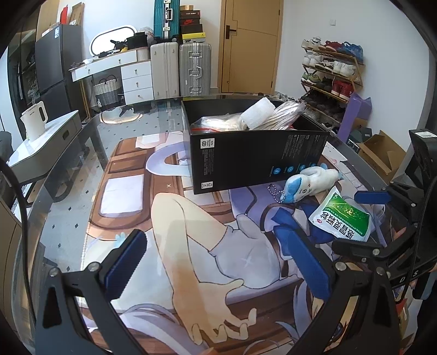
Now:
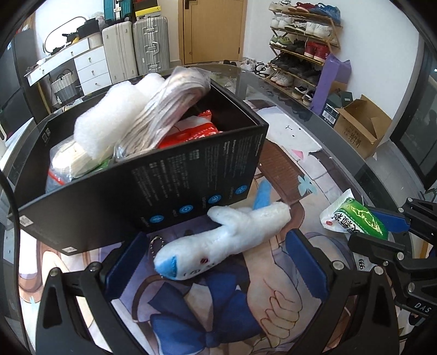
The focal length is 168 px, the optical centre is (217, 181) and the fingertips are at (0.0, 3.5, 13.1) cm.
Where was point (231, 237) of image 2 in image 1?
[318, 176]
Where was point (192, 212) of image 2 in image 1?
[291, 172]
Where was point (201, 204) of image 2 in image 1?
[296, 168]
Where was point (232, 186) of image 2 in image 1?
[310, 161]
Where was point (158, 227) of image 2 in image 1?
[273, 178]
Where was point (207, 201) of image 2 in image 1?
[299, 167]
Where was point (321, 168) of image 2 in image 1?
[347, 169]
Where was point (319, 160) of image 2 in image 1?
[346, 165]
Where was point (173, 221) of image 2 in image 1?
[281, 176]
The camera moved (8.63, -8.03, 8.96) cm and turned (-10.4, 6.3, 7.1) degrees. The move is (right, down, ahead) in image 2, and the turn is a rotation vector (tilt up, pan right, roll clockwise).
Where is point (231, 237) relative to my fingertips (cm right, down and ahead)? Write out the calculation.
Match in image 1: (318, 176)
Lens distortion: large, but it has little effect on this depth
Corrected for the turn = (318, 176) rotated by (10.4, -6.3, -7.1) degrees = (294, 135)
Parallax in y = 135 - 237 = -102 px
Pixels from centre = 135 - 181 = -46 px
Depth = (focal length * move down - pixels from centre * move ahead) / parallax = (168 * (-8.03) - (-46) * 8.96) / (-102) = (-1349.04 - (-412.16)) / (-102) = -936.88 / (-102) = 9.2 cm
Right of the camera = (x - centre x) * depth / focal length = (231 - 217) * 9.2 / 168 = 0.8 cm
Down from the camera = (y - centre y) * depth / focal length = (237 - 181) * 9.2 / 168 = 3.1 cm
Offset = (right, down, depth) - fingertips = (0.8, 3.1, 9.2) - (0.0, 3.5, 13.1) = (0.8, -0.4, -3.9) cm
Is that point where the fingertips would close? maybe
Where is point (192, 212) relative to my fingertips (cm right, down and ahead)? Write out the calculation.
Match in image 1: (291, 172)
Lens distortion: small
Corrected for the turn = (291, 172) rotated by (10.4, -6.3, -7.1) degrees = (268, 134)
Parallax in y = 134 - 212 = -78 px
Pixels from centre = 134 - 181 = -47 px
Depth = (focal length * move down - pixels from centre * move ahead) / parallax = (168 * (-8.03) - (-47) * 8.96) / (-78) = (-1349.04 - (-421.12)) / (-78) = -927.92 / (-78) = 11.9 cm
Right of the camera = (x - centre x) * depth / focal length = (192 - 217) * 11.9 / 168 = -1.8 cm
Down from the camera = (y - centre y) * depth / focal length = (212 - 181) * 11.9 / 168 = 2.2 cm
Offset = (right, down, depth) - fingertips = (-1.8, 2.2, 11.9) - (0.0, 3.5, 13.1) = (-1.8, -1.3, -1.2) cm
Is that point where the fingertips would close? maybe
